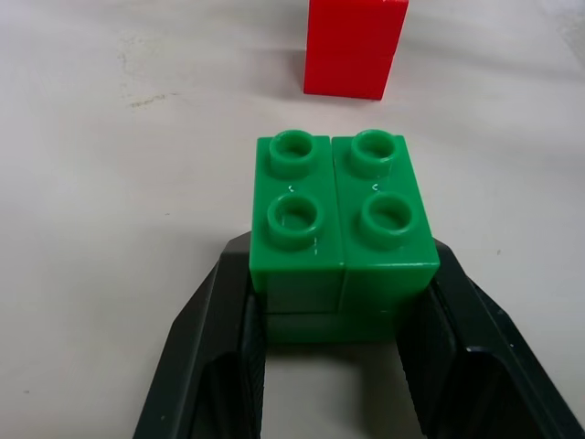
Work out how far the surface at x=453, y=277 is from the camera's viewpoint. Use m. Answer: Approx. 0.07 metres
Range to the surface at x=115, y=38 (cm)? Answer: Approx. 17 centimetres
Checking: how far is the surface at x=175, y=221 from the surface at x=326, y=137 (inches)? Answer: Approx. 2 inches
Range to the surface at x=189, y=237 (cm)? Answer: Approx. 11 centimetres
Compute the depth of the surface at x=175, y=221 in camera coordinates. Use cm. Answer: Approx. 11 centimetres
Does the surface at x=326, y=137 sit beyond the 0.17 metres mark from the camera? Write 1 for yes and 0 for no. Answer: 0
